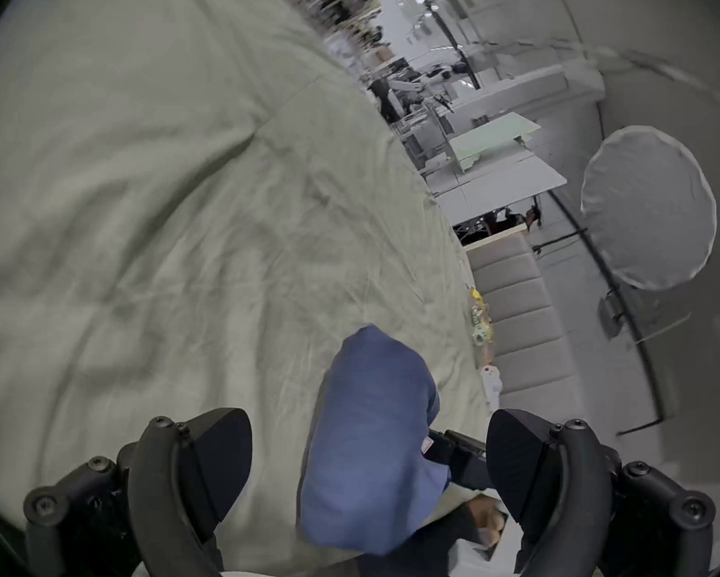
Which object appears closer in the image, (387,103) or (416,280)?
(416,280)

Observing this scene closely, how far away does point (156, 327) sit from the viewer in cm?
10.9

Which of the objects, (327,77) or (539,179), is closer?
(327,77)

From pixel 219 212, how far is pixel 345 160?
28.3cm

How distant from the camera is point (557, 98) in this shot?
3.784 meters

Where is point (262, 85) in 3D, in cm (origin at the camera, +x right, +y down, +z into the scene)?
(-12.8, -25.7, 25.5)

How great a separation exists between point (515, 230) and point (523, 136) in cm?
349.1

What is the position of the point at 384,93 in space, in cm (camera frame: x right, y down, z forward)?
(31.0, -276.6, 304.0)

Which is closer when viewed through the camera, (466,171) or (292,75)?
(292,75)

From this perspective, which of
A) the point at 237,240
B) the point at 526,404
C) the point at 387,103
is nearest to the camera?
the point at 237,240

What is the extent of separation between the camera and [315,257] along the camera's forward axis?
24.9 cm

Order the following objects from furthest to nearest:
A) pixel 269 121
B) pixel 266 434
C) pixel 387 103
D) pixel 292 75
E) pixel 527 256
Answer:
pixel 387 103
pixel 527 256
pixel 292 75
pixel 269 121
pixel 266 434

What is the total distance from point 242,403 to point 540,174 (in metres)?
3.518

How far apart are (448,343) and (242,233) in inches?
19.18

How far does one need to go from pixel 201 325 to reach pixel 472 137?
4698 millimetres

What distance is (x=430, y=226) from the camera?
78.5cm

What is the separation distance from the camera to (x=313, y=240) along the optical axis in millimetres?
254

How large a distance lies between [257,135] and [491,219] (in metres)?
4.122

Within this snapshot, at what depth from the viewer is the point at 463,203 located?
3.022m

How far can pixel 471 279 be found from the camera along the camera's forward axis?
116.6cm

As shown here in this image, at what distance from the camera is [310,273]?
23.5 cm

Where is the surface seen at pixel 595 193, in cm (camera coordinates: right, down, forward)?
(127.7, -52.5, 97.9)

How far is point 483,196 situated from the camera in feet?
9.363
